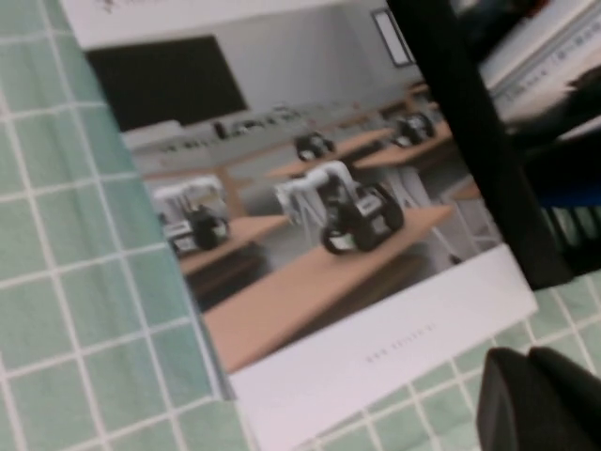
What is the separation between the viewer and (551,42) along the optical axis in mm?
322

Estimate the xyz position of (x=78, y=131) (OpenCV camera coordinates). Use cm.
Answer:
(-13.4, -6.4, 35.6)

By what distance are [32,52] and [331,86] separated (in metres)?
0.192

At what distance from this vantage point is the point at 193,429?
1.094 ft

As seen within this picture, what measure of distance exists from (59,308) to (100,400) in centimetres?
5.7

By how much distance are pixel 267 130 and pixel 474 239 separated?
158 mm

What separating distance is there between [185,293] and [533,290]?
9.11 inches

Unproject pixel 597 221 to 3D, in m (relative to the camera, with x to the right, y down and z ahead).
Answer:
(0.263, -0.010, 0.495)

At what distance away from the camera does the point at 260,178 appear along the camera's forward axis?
0.345 meters

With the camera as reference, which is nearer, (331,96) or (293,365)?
(293,365)

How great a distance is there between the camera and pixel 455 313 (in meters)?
0.362

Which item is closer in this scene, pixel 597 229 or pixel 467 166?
pixel 467 166

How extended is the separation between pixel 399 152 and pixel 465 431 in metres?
0.197

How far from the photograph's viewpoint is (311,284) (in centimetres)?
33.4

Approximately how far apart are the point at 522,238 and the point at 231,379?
21.1 cm

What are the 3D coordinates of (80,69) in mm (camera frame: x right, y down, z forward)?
(-136, -104, 365)

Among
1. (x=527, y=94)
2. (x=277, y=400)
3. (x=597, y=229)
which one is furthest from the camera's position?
(x=597, y=229)

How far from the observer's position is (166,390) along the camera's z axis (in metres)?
0.334

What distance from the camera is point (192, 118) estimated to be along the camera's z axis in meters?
0.341

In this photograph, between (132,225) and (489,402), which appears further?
(132,225)

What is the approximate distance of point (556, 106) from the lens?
0.361 m

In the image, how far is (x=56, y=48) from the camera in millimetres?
364

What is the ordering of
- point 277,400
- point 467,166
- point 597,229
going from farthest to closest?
1. point 597,229
2. point 467,166
3. point 277,400
